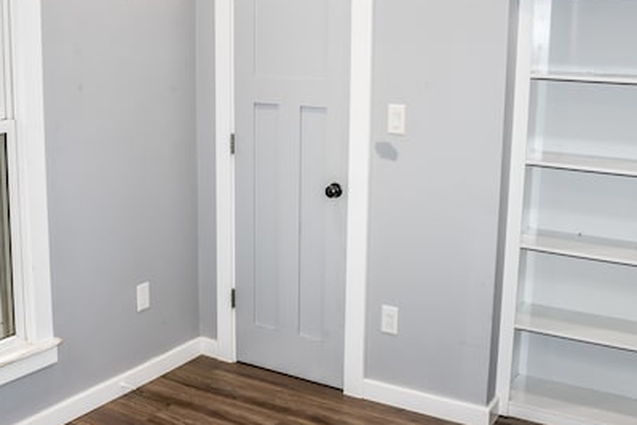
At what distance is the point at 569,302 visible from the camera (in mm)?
3478

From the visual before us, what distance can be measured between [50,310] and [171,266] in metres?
0.73

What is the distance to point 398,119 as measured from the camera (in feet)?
10.8

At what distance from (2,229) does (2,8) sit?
0.82m

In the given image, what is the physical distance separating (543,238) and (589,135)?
46cm

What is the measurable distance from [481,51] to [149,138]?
147cm

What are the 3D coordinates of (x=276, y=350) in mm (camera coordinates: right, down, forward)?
(-193, 640, 3822)

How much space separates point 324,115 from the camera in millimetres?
3473

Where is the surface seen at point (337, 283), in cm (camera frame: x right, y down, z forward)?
(8, 31, 359)

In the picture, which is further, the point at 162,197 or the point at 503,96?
the point at 162,197

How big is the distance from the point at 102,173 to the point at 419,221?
131 cm

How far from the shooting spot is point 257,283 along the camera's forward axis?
3.82 m

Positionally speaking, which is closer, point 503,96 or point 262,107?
point 503,96

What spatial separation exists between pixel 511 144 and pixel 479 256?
0.46 m

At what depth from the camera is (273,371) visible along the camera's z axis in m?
3.85

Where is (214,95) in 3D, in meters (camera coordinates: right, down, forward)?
(-0.48, -0.54, 3.72)

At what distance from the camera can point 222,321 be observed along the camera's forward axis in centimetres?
393

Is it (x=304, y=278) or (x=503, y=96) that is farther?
(x=304, y=278)

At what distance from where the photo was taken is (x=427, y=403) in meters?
3.47

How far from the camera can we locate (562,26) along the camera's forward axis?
128 inches

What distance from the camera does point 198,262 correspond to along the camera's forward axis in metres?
3.96
